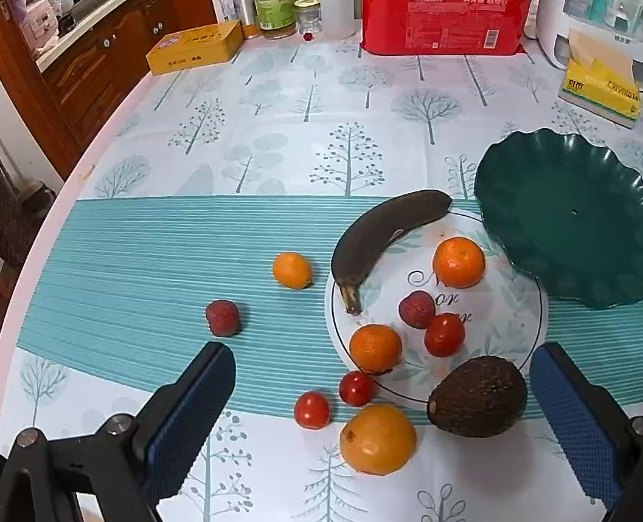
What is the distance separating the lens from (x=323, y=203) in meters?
0.396

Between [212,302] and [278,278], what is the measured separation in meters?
0.064

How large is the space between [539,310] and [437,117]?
0.289 m

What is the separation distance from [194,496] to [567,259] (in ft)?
1.335

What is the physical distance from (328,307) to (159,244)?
0.211m

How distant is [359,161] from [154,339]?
0.295 m

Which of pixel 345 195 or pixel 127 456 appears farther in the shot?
pixel 345 195

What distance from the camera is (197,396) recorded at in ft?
0.304

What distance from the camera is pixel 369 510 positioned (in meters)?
0.235

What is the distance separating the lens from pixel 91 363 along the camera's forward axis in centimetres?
33.0

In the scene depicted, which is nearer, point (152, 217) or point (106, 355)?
point (106, 355)

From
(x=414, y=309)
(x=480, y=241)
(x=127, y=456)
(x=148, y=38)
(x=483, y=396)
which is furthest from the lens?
(x=148, y=38)

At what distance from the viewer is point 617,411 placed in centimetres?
6.4

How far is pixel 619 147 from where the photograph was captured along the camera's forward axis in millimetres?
390

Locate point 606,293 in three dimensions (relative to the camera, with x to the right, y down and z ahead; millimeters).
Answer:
(262, 35, 274)

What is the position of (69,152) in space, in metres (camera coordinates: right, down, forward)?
(-1.014, -0.398, 1.185)

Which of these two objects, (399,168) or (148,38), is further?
(148,38)

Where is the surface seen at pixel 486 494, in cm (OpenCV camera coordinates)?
(11.8, 18.3, 22.5)

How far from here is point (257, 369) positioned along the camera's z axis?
310 mm

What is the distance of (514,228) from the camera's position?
336 millimetres

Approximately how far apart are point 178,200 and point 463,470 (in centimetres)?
41.0

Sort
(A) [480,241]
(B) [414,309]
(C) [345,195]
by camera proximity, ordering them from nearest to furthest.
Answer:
(B) [414,309]
(A) [480,241]
(C) [345,195]

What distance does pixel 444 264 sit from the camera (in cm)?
30.6
